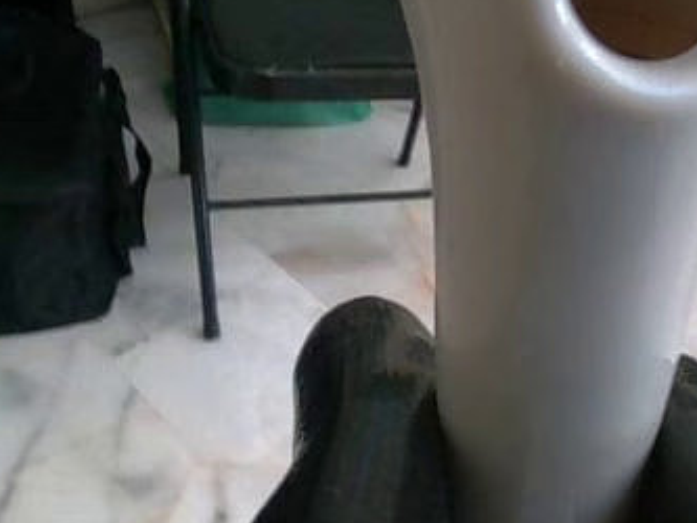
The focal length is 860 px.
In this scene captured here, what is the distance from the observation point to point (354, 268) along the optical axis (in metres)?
1.339

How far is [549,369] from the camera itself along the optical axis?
0.064 meters

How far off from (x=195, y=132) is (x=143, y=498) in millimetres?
465

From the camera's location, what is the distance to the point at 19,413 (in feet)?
3.500

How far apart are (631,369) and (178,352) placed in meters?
1.136

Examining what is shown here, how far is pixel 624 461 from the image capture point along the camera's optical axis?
71 mm

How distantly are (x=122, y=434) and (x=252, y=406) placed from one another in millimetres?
158

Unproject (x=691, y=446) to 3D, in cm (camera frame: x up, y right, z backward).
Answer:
(-1.6, 2.9, -6.9)

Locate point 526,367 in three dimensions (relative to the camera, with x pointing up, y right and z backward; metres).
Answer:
(-0.008, 0.014, -0.065)

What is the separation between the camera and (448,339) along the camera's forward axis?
6.9 centimetres

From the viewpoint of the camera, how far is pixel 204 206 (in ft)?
3.810

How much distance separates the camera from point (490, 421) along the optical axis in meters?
0.069

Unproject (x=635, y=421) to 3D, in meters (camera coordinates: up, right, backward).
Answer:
(-0.013, 0.024, -0.068)

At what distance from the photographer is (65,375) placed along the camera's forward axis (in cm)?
112.0

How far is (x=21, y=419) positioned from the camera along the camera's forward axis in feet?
3.483

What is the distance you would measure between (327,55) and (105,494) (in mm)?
564

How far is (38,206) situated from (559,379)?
1055 mm

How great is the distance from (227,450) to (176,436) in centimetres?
6.4
